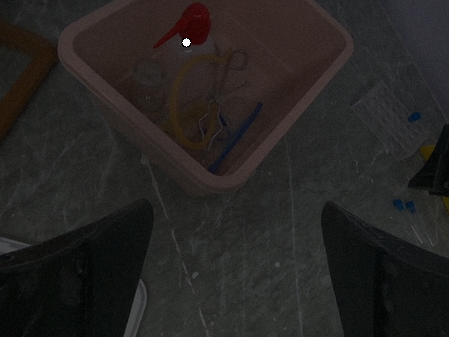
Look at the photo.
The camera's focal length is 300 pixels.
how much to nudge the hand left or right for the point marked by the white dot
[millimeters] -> 67 millimetres to the left
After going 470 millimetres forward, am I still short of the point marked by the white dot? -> nope
